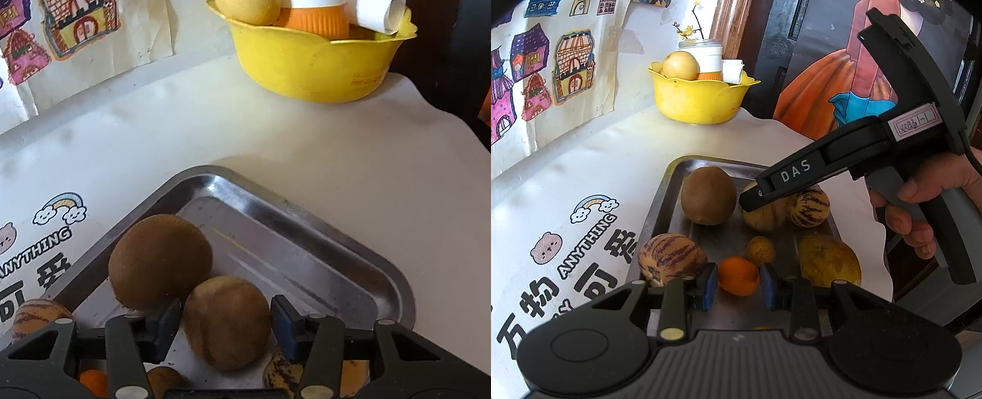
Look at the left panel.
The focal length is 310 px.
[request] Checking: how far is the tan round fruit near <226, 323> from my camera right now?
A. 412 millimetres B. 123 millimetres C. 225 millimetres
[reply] B.
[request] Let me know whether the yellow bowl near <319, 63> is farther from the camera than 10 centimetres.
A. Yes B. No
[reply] A.
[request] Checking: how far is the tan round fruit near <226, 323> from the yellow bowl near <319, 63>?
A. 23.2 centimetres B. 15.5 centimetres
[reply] A.
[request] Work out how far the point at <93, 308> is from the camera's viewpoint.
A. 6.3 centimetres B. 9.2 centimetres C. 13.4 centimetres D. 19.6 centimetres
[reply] D.
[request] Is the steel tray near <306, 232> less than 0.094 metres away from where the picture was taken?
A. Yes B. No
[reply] B.
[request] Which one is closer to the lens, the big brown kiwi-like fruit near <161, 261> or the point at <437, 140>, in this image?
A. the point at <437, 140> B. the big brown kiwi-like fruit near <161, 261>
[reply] B.
